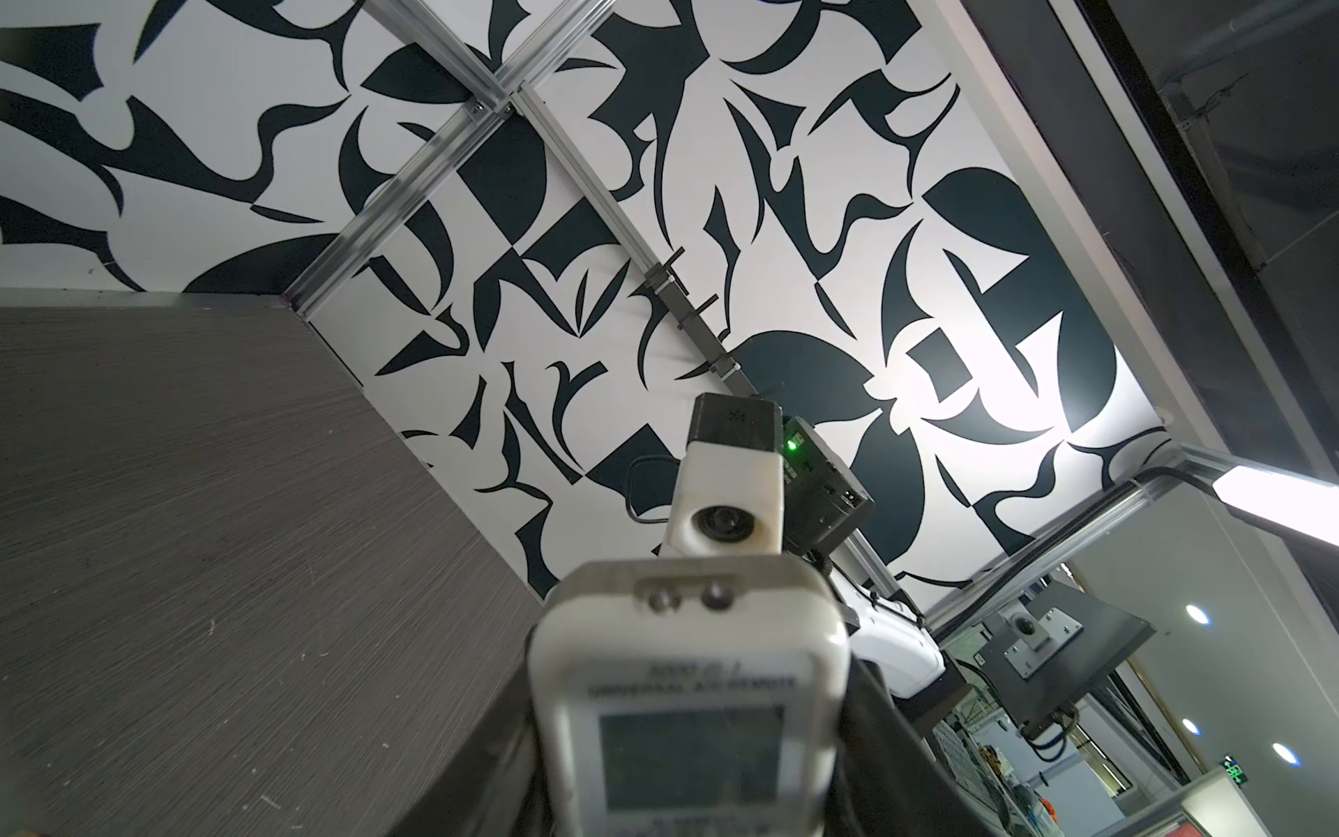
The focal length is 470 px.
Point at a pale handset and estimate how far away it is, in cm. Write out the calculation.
Location: (690, 655)
Edge pixels: (545, 615), (840, 615)
Size in the image = 840 − 545 = 295 px
Physical size ≈ 4.8 cm
Depth = focal length × physical size / size in the image = 470 × 4.8 / 295 = 7.6 cm
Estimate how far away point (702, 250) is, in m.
0.702
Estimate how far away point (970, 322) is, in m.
0.704
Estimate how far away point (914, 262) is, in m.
0.693
